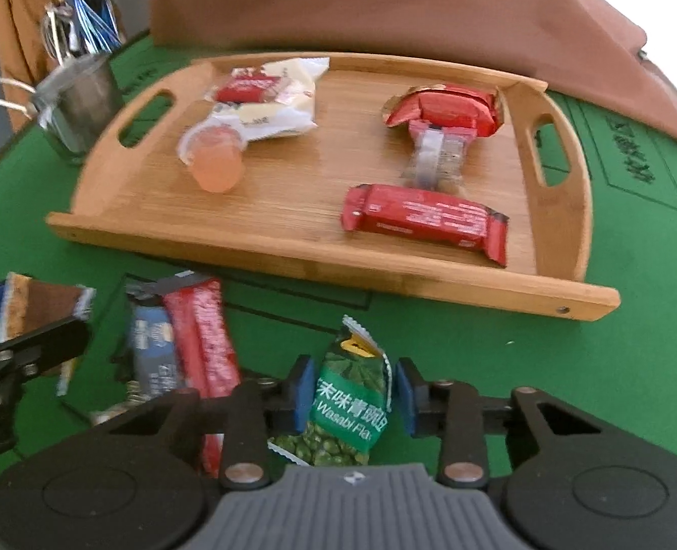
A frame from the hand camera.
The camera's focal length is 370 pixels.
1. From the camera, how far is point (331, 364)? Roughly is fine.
145 mm
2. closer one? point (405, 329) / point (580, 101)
Point (405, 329)
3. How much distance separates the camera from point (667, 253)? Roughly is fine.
203 mm
